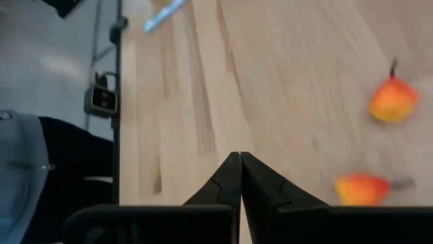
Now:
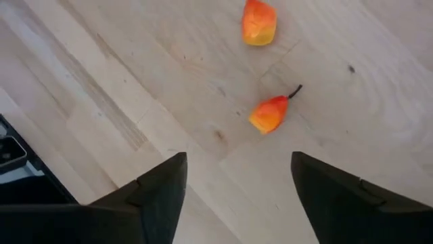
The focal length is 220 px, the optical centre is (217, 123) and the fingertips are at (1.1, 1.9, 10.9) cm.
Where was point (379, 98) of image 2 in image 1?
out of view
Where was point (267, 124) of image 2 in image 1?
[357, 196]
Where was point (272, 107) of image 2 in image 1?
[370, 184]
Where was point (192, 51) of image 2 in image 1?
[305, 97]
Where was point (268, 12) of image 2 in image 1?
[412, 94]
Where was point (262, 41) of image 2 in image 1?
[388, 117]
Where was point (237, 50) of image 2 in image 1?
[353, 116]
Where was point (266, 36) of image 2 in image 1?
[396, 115]
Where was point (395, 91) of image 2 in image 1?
out of view
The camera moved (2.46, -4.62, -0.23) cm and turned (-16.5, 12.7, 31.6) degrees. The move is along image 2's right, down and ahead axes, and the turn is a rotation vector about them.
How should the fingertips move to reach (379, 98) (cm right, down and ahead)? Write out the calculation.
In image 1: out of view, so can't triangulate
Depth ≈ 17.0 cm
Right of the camera ≈ 12.7 cm
Down from the camera ≈ -1.9 cm
From the fingertips = (right, down, depth) - fingertips = (12.7, -1.9, 17.0) - (1.1, 1.9, 10.9) = (11.6, -3.8, 6.1) cm
Between the fingers? no
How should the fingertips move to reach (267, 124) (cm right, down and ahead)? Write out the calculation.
In image 1: (357, 196)
Lens distortion: small
With the camera's turn undone = (357, 196) rotated by (16.5, -12.7, -31.6) degrees = (296, 68)
Disparity in y = 68 - 124 = -56 px
Pixels from centre = 68 - 123 = -55 px
Depth = (focal length * move down - pixels from centre * move ahead) / disparity = (220 * (-4.62) - (-55) * (-0.23)) / (-56) = (-1016.4 - 12.65) / (-56) = -1029.05 / (-56) = 18.4 cm
Right of the camera = (x - centre x) * depth / focal length = (267 - 217) * 18.4 / 220 = 4.2 cm
Down from the camera = (y - centre y) * depth / focal length = (124 - 123) * 18.4 / 220 = 0.1 cm
From the fingertips = (right, down, depth) - fingertips = (4.2, 0.1, 18.4) - (1.1, 1.9, 10.9) = (3.1, -1.8, 7.5) cm
Between the fingers? no
